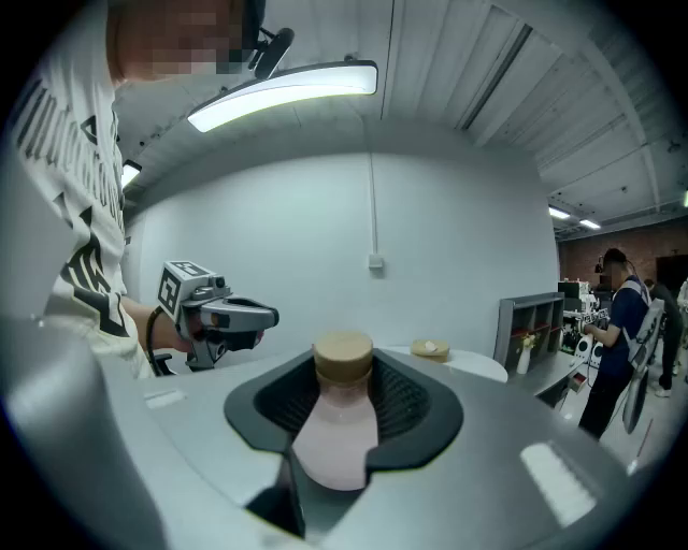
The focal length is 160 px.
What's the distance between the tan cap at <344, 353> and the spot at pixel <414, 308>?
110.8 cm
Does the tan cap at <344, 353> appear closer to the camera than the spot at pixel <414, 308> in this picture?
yep
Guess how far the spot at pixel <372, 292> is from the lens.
109.3 cm
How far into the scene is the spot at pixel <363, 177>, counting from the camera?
112.6 cm
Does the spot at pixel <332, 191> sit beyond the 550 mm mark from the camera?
yep
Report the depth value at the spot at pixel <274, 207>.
118.0 cm
